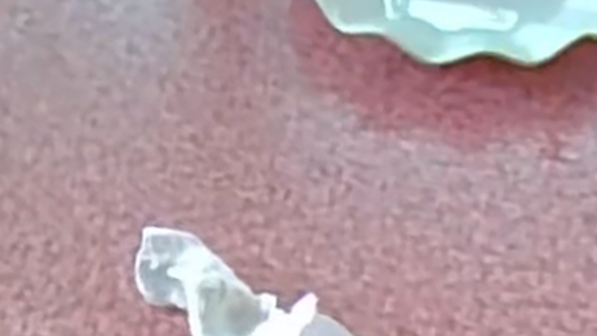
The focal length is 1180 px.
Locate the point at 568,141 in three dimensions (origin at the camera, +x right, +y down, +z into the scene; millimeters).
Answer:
(123, -12, 542)

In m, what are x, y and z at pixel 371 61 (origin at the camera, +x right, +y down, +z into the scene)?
(0.035, -0.052, 0.579)

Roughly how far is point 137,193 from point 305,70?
0.109 metres

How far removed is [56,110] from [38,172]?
0.038m

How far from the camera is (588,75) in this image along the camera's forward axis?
57.3 centimetres

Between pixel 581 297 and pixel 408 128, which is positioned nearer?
pixel 581 297

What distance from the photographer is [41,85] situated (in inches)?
22.22

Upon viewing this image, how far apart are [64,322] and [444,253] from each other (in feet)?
0.521

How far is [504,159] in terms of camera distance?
53.4 cm

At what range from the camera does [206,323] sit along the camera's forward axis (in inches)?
17.86

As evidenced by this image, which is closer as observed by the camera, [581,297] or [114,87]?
[581,297]

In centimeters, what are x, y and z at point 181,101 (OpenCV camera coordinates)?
(-5.5, -3.1, 55.9)

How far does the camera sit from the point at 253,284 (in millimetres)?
480

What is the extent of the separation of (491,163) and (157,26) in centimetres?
18.4

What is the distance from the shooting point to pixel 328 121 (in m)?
0.550

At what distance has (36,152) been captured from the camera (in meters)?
0.535

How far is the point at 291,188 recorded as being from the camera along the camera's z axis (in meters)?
0.521

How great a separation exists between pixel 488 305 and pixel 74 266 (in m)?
0.171

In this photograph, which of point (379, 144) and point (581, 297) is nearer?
point (581, 297)

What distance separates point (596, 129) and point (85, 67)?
9.55 inches

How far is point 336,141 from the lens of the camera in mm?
540
